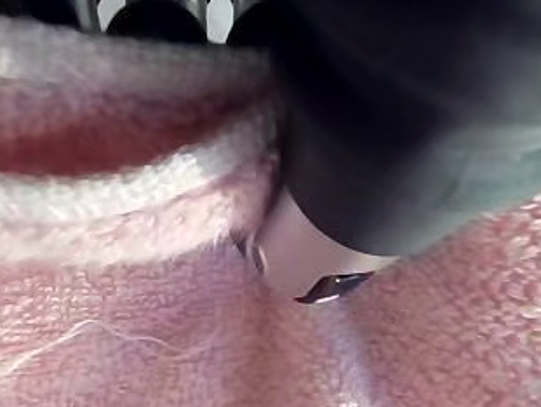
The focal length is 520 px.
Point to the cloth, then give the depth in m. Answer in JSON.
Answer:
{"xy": [150, 277], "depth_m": 0.117}

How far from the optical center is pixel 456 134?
0.065m

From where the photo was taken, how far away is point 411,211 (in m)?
0.081

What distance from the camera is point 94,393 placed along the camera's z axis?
0.402ft

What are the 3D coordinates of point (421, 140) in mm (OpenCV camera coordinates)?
(20, -8, 67)

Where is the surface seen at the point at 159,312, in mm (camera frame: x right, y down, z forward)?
(-25, 25, 120)

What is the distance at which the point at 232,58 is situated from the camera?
10.1cm

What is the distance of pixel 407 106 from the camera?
0.063 m

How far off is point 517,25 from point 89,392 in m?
0.115

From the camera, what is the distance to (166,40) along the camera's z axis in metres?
0.108

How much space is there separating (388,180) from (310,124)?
0.014 metres

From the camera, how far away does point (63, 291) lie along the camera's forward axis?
0.118 metres

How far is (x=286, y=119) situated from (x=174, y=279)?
0.163 ft

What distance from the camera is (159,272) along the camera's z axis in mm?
117

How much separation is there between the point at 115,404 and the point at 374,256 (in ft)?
0.246
